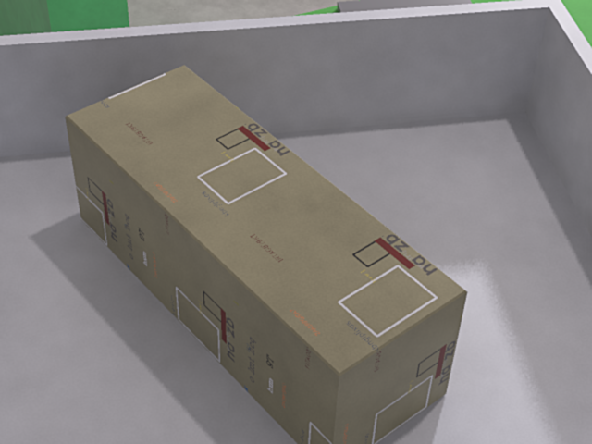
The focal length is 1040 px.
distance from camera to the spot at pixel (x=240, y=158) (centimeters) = 47.2
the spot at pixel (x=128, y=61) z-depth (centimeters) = 54.4
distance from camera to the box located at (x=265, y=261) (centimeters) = 42.5
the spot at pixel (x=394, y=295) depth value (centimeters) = 41.4
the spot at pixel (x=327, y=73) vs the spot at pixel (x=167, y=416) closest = spot at pixel (x=167, y=416)
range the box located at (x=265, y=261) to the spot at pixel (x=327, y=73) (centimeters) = 17.8
